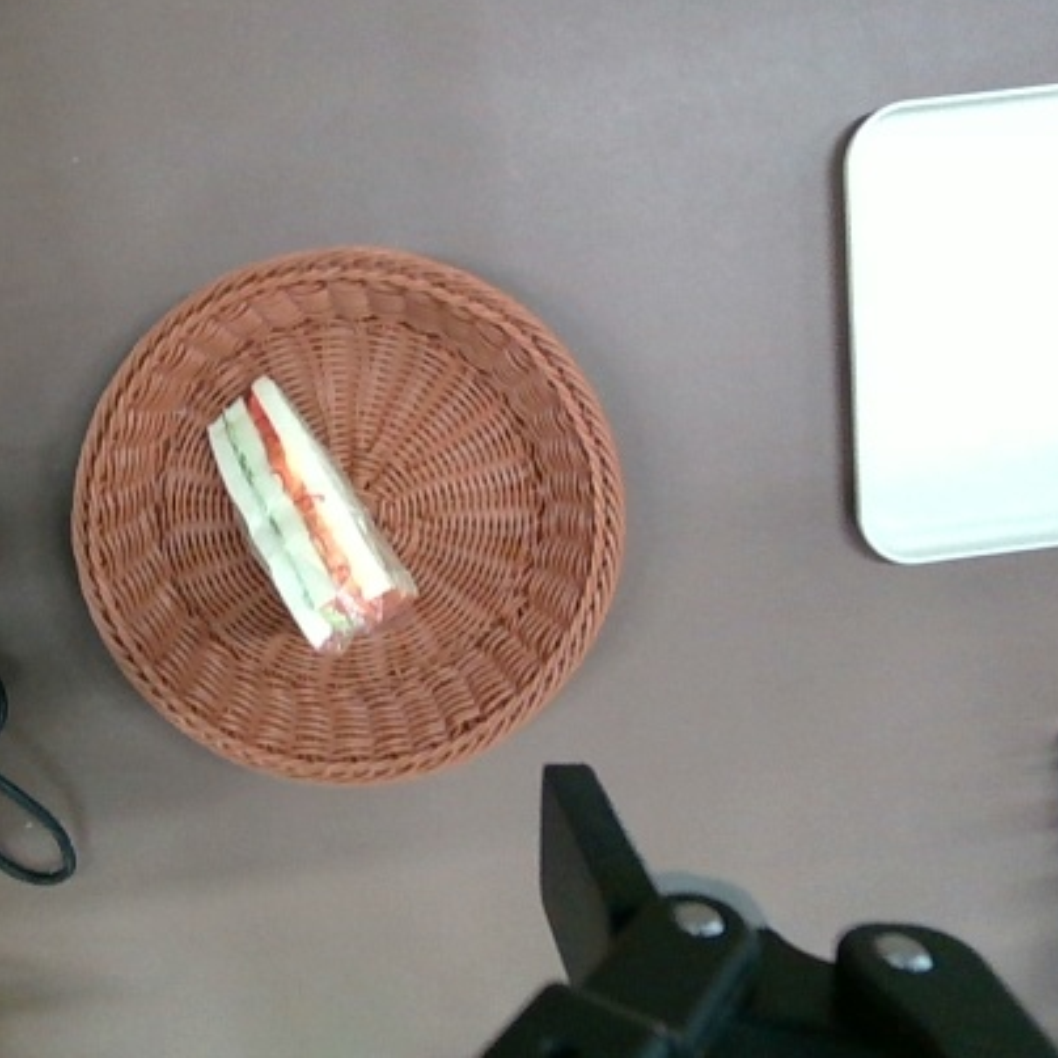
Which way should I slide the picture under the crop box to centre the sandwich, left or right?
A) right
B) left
A
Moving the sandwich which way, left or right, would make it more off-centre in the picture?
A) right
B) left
B
